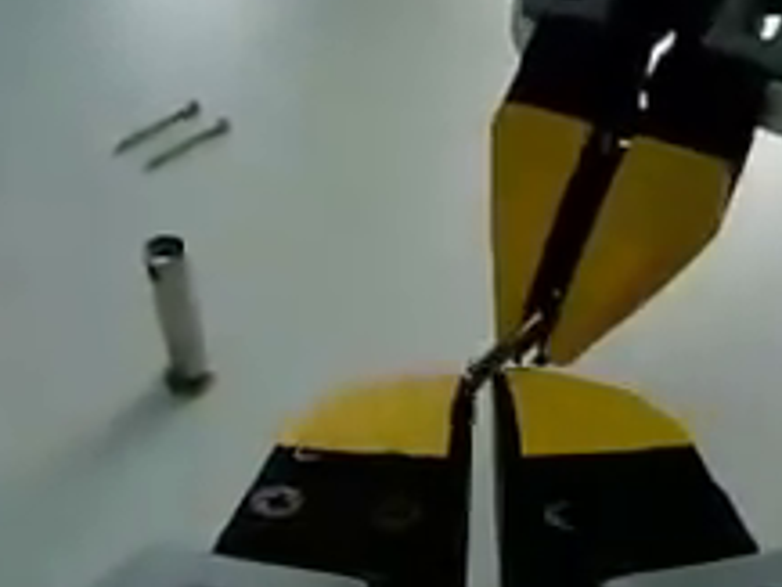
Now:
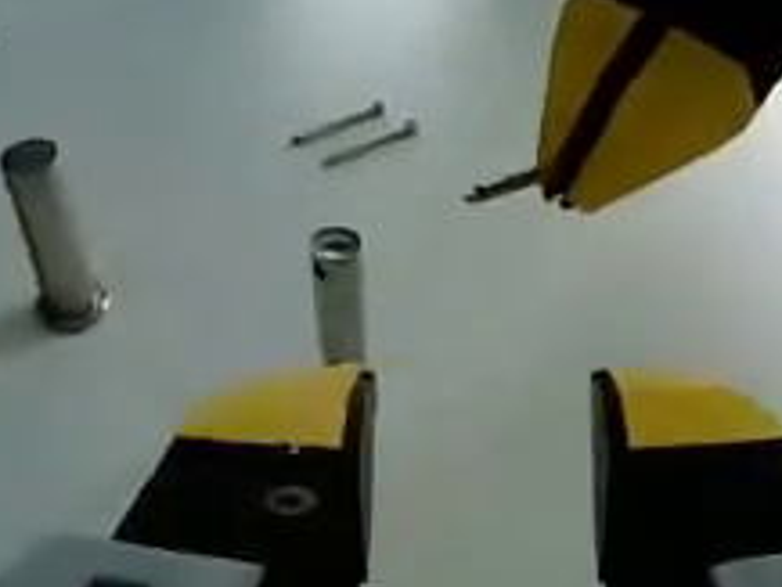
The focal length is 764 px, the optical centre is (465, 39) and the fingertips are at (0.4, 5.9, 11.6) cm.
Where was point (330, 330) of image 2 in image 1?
[171, 331]
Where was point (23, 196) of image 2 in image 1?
out of view
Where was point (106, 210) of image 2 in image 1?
out of view
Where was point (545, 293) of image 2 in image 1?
[372, 280]
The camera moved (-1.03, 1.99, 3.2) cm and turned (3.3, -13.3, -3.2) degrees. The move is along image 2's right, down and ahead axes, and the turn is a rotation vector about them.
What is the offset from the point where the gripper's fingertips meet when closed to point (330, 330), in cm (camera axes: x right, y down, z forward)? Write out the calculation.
Same point in image 1: (171, 331)
Lens distortion: too large to triangulate
Depth ≈ 19.2 cm
Right of the camera ≈ -3.6 cm
Down from the camera ≈ 7.8 cm
From the fingertips = (right, down, depth) - fingertips = (-3.6, 7.8, 19.2) - (0.4, 5.9, 11.6) = (-4.0, 1.9, 7.6) cm
Between the fingers? no
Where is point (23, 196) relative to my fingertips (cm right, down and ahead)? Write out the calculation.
Same point in image 1: out of view, so can't triangulate
Depth ≈ 19.6 cm
Right of the camera ≈ -13.1 cm
Down from the camera ≈ 4.7 cm
From the fingertips = (right, down, depth) - fingertips = (-13.1, 4.7, 19.6) - (0.4, 5.9, 11.6) = (-13.5, -1.2, 8.0) cm
Between the fingers? no
